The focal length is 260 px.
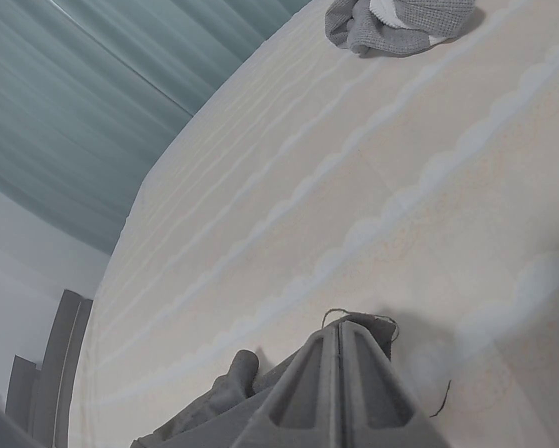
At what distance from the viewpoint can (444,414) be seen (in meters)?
0.07

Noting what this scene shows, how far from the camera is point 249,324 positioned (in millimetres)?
183

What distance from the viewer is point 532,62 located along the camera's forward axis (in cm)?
9.1

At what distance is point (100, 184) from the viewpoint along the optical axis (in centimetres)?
173.2

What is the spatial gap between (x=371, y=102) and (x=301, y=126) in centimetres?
8.9

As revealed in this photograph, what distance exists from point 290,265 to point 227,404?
0.09 metres

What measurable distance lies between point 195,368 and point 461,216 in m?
0.23

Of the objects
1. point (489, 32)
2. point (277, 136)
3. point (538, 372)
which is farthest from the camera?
point (277, 136)

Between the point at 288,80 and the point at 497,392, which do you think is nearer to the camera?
the point at 497,392

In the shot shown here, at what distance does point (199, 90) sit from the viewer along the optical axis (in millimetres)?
1331

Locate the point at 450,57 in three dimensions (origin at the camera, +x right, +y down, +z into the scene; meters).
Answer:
(0.126, -0.127, 0.145)

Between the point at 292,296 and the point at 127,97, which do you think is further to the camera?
the point at 127,97

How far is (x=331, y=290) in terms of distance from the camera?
0.14 metres

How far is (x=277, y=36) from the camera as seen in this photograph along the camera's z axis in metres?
0.77

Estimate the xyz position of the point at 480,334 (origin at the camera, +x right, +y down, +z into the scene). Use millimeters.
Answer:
(74, 45, 78)

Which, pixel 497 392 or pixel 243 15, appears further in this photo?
pixel 243 15

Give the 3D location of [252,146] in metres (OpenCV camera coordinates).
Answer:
(-0.038, -0.101, 0.338)

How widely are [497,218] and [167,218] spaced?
512 mm

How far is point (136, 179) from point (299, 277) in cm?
188.9

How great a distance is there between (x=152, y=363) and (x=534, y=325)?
34.3 centimetres

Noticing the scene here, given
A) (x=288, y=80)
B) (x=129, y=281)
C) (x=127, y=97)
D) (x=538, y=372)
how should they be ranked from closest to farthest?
(x=538, y=372) → (x=288, y=80) → (x=129, y=281) → (x=127, y=97)

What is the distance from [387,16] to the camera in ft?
0.63

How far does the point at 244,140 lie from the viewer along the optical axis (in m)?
0.38
